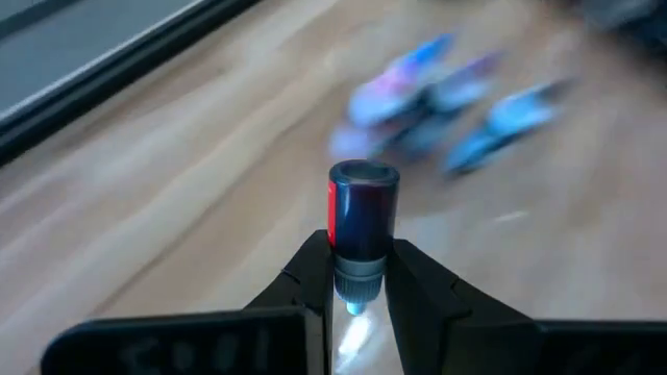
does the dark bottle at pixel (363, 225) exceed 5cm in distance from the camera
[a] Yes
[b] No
[a]
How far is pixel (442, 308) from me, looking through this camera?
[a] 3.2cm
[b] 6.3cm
[b]
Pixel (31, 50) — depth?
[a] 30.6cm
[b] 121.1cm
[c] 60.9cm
[a]
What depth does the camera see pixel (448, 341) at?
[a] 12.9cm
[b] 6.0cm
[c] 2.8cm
[b]
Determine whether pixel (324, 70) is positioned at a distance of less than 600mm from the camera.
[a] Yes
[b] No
[a]
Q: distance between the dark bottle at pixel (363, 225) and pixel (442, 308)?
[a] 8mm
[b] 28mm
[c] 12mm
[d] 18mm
[b]
